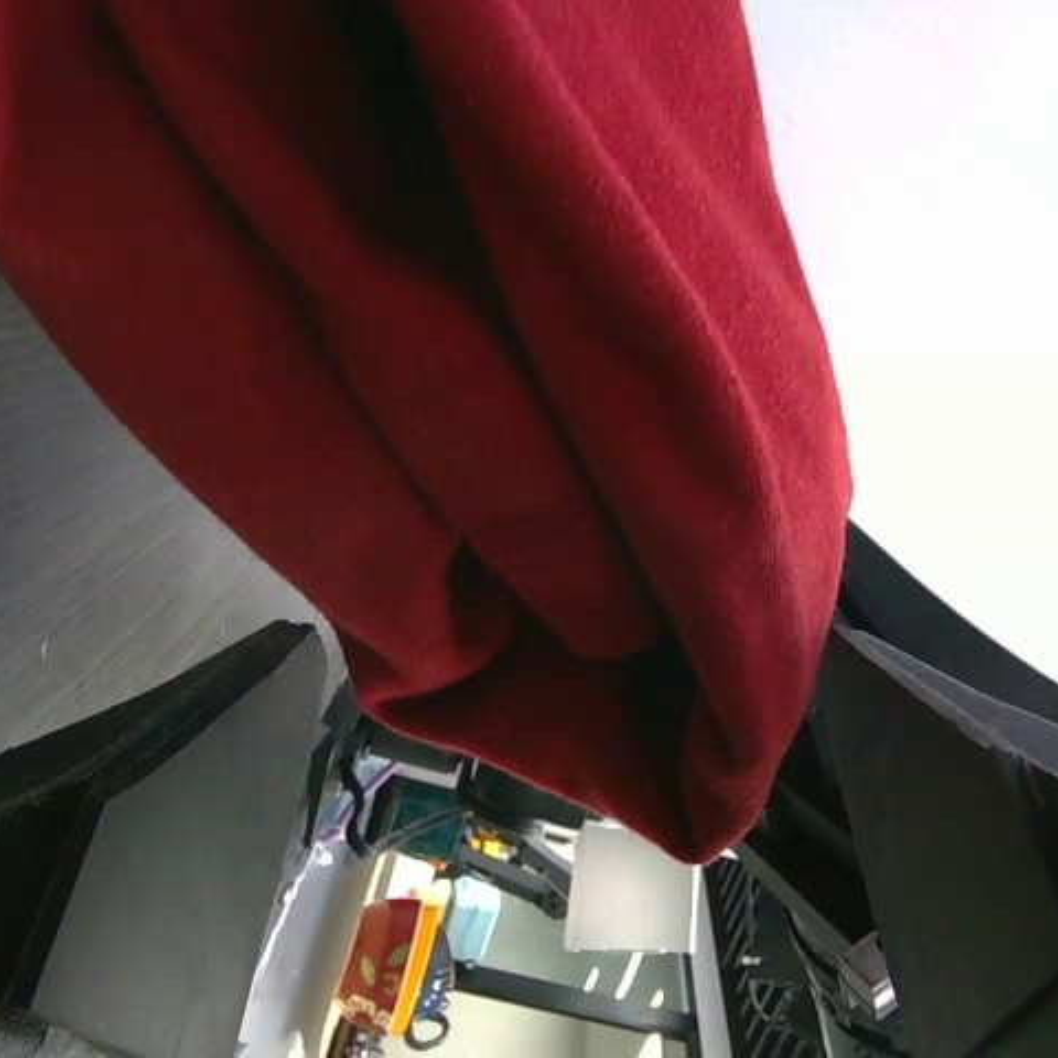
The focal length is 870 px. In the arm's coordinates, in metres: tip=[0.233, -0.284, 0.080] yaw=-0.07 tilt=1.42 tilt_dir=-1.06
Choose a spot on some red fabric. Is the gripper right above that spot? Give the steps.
Red fabric: at (578, 336)
Spot straight below the gripper: (137, 527)
Error right in the image ≈ 0.052 m
Error up in the image ≈ 0.053 m
Image right, in the arm's axes = (cos(yaw), sin(yaw)) = (cos(-0.07), sin(-0.07)) = (0.998, -0.070)
Image up, in the arm's axes = (-sin(yaw), cos(yaw)) = (0.070, 0.998)
Move = error right × image right + error up × image up = 0.052 × (0.998, -0.070) + 0.053 × (0.070, 0.998) = (0.056, 0.049) m
Target = tip + move = (0.233, -0.284) + (0.056, 0.049) = (0.289, -0.235) m
Length of the move = √(0.056² + 0.049²) = 0.074 m
Lined up (within 0.02 m)? 0.074 ≥ 0.02, so no
